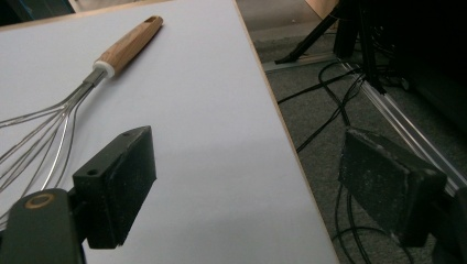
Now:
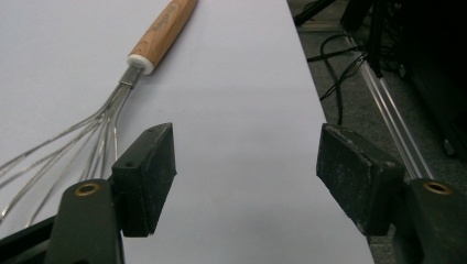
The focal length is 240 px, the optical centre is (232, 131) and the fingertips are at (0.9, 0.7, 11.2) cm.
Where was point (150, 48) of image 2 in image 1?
[110, 56]
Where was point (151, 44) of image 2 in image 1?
[112, 54]
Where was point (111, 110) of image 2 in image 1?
[70, 105]
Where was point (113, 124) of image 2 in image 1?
[71, 118]
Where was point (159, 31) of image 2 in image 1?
[120, 44]
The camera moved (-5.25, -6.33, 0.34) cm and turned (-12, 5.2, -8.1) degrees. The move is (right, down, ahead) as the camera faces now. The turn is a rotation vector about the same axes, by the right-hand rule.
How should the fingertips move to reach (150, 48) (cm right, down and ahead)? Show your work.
Same point in image 1: (110, 56)
Lens distortion: small
Corrected for the turn = (110, 56) rotated by (12, -5.2, 8.1) degrees = (84, -32)
Parallax in y = -32 − 48 = -80 px
Pixels from centre = -32 − 131 = -163 px
Depth = (focal length × move down − pixels from centre × move ahead) ÷ parallax = (240 × (-6.33) − (-163) × 0.34) ÷ (-80) = (-1519.2 − (-55.42)) ÷ (-80) = -1463.78 ÷ (-80) = 18.3 cm
Right of the camera = (x − centre x) × depth ÷ focal length = (150 − 232) × 18.3 ÷ 240 = -6.3 cm
Down from the camera = (y − centre y) × depth ÷ focal length = (48 − 131) × 18.3 ÷ 240 = -6.3 cm
Offset = (right, down, depth) − fingertips = (-6.3, -6.3, 18.3) − (0.9, 0.7, 11.2) = (-7.2, -7.0, 7.1) cm
Between the fingers? no
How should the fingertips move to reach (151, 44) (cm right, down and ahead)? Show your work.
Same point in image 1: (112, 54)
Lens distortion: small
Corrected for the turn = (112, 54) rotated by (12, -5.2, 8.1) degrees = (86, -34)
Parallax in y = -34 − 44 = -78 px
Pixels from centre = -34 − 131 = -165 px
Depth = (focal length × move down − pixels from centre × move ahead) ÷ parallax = (240 × (-6.33) − (-165) × 0.34) ÷ (-78) = (-1519.2 − (-56.1)) ÷ (-78) = -1463.1 ÷ (-78) = 18.8 cm
Right of the camera = (x − centre x) × depth ÷ focal length = (151 − 232) × 18.8 ÷ 240 = -6.3 cm
Down from the camera = (y − centre y) × depth ÷ focal length = (44 − 131) × 18.8 ÷ 240 = -6.8 cm
Offset = (right, down, depth) − fingertips = (-6.3, -6.8, 18.8) − (0.9, 0.7, 11.2) = (-7.2, -7.5, 7.6) cm
Between the fingers? no
